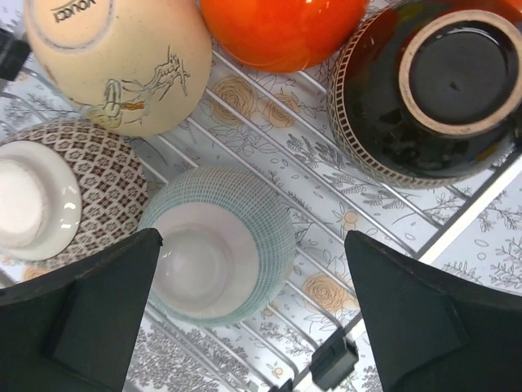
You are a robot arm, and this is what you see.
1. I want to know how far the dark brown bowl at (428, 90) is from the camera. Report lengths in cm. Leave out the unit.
14.3
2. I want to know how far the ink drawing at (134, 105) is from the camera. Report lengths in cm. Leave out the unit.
18.1
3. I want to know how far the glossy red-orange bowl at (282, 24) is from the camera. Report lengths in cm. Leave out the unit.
15.4
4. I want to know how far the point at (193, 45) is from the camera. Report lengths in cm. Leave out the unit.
19.5
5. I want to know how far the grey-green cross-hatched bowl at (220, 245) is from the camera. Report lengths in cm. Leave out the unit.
17.2
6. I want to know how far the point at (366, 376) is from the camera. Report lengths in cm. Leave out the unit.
29.1
